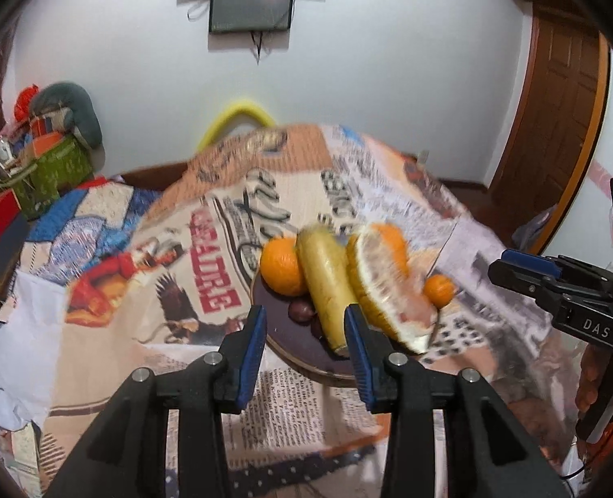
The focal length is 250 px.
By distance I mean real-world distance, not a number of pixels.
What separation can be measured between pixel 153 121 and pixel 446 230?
1.447m

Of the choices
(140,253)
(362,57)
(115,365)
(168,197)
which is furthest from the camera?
(362,57)

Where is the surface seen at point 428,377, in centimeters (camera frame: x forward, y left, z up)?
(6.6, -3.9, -4.1)

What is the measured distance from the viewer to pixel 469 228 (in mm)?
385

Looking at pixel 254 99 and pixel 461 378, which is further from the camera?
pixel 254 99

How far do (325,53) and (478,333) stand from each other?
139.6 centimetres

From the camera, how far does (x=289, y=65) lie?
104.7 centimetres

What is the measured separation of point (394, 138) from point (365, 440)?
5.541ft

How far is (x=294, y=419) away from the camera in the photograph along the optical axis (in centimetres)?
15.8

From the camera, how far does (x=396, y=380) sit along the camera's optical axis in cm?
6.9

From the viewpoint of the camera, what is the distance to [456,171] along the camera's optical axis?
176.9 cm

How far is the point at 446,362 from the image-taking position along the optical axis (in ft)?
0.640

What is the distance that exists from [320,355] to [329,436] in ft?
0.226

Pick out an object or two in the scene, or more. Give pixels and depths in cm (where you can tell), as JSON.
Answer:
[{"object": "green box", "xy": [51, 177]}, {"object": "wooden door", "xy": [550, 121]}, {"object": "long yellow fruit", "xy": [327, 291], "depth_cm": 18.8}, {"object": "small dark red fruit", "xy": [301, 310], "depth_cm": 22.5}, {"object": "dark round plate", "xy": [290, 344], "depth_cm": 19.4}, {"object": "small mandarin", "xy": [439, 290], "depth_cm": 21.7}]

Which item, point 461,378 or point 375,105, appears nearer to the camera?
point 461,378

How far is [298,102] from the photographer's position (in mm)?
1208

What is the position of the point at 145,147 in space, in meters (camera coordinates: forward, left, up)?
(1.137, 0.930, 0.588)

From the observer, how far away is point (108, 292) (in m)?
0.224
